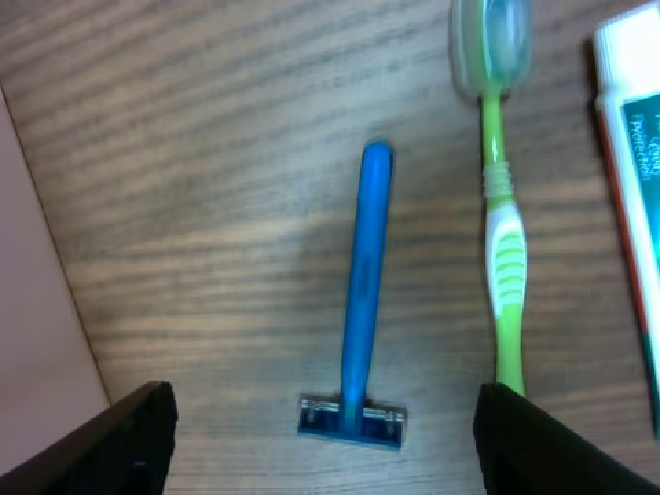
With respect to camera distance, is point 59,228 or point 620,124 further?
point 59,228

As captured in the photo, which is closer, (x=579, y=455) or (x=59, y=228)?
(x=579, y=455)

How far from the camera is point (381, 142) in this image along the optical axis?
0.155 m

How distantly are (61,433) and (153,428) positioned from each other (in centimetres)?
10.8

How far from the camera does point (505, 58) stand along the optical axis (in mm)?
128

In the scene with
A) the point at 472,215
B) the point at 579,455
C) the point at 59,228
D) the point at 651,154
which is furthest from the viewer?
the point at 59,228

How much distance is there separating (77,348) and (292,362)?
0.090m

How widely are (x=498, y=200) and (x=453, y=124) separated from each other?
0.030 meters

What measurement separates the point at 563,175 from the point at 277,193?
9.9 centimetres

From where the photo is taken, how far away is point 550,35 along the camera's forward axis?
142 millimetres

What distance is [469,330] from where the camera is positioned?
0.546 ft

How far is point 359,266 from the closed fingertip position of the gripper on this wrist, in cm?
7.0

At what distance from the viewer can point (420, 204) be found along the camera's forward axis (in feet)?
0.520

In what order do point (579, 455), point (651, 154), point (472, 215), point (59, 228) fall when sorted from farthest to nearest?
point (59, 228) > point (472, 215) > point (651, 154) > point (579, 455)

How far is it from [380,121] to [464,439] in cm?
12.6

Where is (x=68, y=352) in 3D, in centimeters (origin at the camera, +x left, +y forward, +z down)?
(10.6, 17.6, 4.3)

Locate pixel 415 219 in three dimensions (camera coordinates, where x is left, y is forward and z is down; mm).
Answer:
(-31, 160, -10)

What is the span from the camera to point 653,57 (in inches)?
4.89

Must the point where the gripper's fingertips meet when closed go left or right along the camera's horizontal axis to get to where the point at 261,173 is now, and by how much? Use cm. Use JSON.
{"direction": "left", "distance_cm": 2.2}

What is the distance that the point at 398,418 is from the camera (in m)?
0.177

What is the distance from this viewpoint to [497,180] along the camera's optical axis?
0.483 feet

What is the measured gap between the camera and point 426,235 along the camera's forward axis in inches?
6.33

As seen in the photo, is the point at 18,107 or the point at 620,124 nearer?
the point at 620,124

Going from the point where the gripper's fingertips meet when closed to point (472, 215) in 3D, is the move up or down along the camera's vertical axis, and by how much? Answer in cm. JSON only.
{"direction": "up", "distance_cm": 4.6}

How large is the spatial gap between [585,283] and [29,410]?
200mm

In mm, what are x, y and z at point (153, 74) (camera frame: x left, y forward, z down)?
(65, 161, -63)

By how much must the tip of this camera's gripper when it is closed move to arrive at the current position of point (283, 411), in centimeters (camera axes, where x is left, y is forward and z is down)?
(1.6, 8.9, 3.4)
